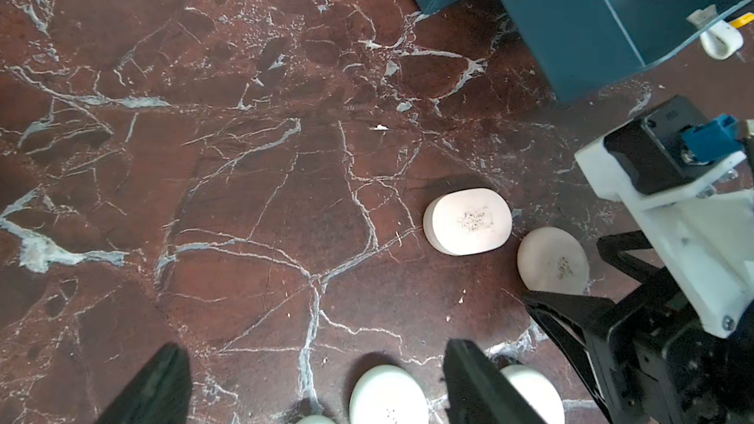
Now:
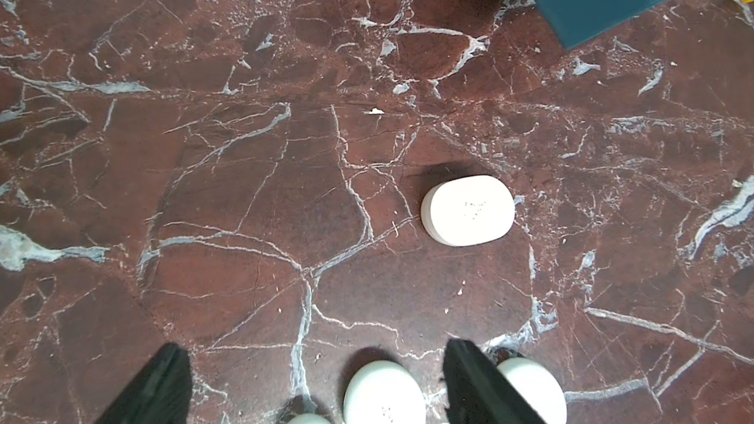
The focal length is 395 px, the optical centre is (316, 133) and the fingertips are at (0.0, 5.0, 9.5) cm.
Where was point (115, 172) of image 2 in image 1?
[136, 181]
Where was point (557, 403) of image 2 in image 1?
[555, 410]
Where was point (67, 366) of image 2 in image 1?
[86, 365]
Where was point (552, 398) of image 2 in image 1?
[550, 404]
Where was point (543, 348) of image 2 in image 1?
[541, 357]
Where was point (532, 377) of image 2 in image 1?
[530, 384]
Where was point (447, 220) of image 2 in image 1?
[448, 230]
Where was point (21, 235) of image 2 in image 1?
[46, 239]
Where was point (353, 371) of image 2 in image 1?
[358, 375]
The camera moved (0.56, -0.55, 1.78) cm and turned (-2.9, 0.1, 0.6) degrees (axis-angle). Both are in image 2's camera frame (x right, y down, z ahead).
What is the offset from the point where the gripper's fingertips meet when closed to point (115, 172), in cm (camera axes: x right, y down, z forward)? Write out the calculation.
Match in image 1: (136, 181)
Lens distortion: small
Corrected for the turn = (136, 181) rotated by (2.9, -0.1, -0.6) degrees = (136, 163)
Disparity in x = 136 - 115 = 21 px
Pixels from centre = 136 - 316 = -180 px
Depth = (focal length · move right - pixels from centre · move ahead) / disparity = (395 · 0.56 - (-180) · 1.78) / 21 = (221.2 - (-320.4)) / 21 = 541.6 / 21 = 25.8 cm
Right of the camera ≈ -13.1 cm
Down from the camera ≈ 2.4 cm
Offset = (right, down, depth) - fingertips = (-13.1, 2.4, 25.8) - (0.0, 5.0, 9.5) = (-13.1, -2.6, 16.3) cm
Between the fingers? no
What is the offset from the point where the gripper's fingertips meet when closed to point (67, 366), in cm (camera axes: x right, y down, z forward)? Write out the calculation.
Match in image 1: (86, 365)
Lens distortion: small
Corrected for the turn = (86, 365) rotated by (2.9, -0.1, -0.6) degrees = (94, 341)
Disparity in x = 94 - 67 = 27 px
Pixels from centre = 94 - 316 = -222 px
Depth = (focal length · move right - pixels from centre · move ahead) / disparity = (395 · 0.56 - (-222) · 1.78) / 27 = (221.2 - (-395.16)) / 27 = 616.36 / 27 = 22.8 cm
Right of the camera ≈ -14.4 cm
Down from the camera ≈ 12.6 cm
Offset = (right, down, depth) - fingertips = (-14.4, 12.6, 22.8) - (0.0, 5.0, 9.5) = (-14.4, 7.6, 13.3) cm
Between the fingers? no
